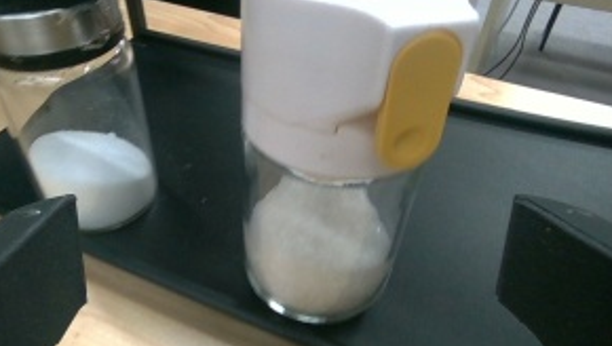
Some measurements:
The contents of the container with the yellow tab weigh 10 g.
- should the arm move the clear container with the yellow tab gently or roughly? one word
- Gently
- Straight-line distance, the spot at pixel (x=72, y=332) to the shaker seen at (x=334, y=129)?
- 14.9 cm.
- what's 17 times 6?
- 17 times 6 is 102.
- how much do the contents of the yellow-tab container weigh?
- 10 g
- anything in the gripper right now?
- No, the jaws are open and not holding anything.
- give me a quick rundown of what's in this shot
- Two clear containers of white granular or powdery stuff sit on a black tray on a light wood surface, one with a white top and yellow tab and the other with a silver and black top.
